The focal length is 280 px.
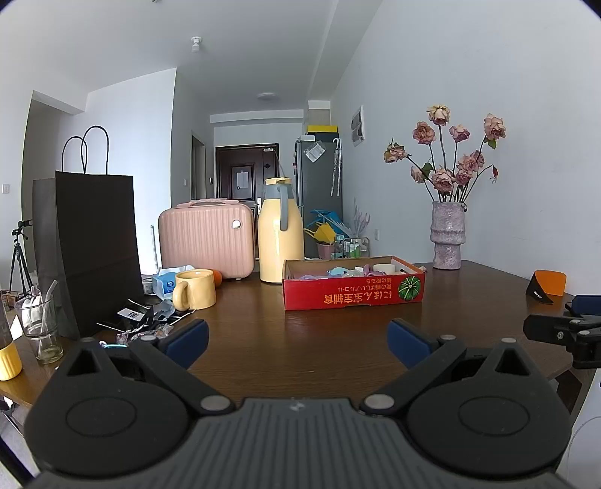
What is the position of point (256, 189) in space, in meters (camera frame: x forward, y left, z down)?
(5.074, 0.779, -1.143)

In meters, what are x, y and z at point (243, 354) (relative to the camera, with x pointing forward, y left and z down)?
(0.419, 0.088, 0.162)

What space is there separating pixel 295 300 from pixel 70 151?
12.476ft

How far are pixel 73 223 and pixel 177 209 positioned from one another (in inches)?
16.07

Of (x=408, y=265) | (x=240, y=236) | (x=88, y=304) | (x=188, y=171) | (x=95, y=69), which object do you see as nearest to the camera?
(x=88, y=304)

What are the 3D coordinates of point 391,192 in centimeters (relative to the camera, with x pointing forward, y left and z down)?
(193.8, -67.0, -42.5)

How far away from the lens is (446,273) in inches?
33.54

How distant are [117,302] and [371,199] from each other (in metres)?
2.223

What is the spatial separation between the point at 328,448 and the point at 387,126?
7.067ft

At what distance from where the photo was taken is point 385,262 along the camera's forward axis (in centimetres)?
82.3

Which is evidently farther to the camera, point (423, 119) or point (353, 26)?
point (353, 26)

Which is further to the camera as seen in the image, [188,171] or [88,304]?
[188,171]

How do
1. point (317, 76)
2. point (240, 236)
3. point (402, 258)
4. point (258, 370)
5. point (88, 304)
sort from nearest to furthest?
point (258, 370) < point (88, 304) < point (240, 236) < point (402, 258) < point (317, 76)

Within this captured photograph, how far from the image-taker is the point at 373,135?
219.5cm

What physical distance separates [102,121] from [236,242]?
3227 millimetres

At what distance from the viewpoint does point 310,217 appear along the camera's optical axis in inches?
134.26

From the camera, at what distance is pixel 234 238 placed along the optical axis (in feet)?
2.746

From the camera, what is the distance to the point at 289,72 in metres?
3.041

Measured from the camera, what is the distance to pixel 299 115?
461.5 cm

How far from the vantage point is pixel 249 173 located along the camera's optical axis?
16.469ft

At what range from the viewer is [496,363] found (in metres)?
0.065

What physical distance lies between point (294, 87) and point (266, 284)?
364.4 centimetres

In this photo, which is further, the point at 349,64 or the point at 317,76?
the point at 317,76
